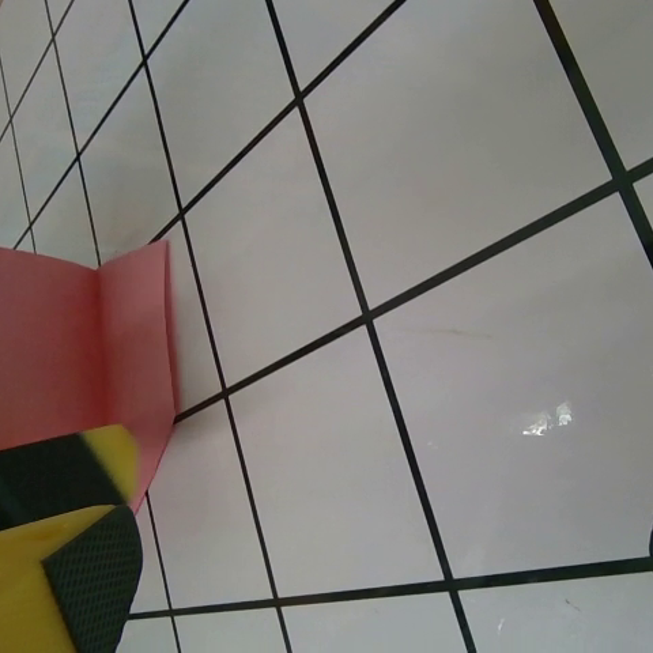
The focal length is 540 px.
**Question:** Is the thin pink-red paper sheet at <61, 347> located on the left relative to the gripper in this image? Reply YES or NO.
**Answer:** YES.

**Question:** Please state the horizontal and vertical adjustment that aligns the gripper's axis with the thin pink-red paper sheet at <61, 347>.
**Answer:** Left by 18.7 centimetres, down by 7.2 centimetres.

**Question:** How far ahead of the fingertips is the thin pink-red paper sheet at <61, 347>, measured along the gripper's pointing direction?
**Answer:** 20.1 centimetres.

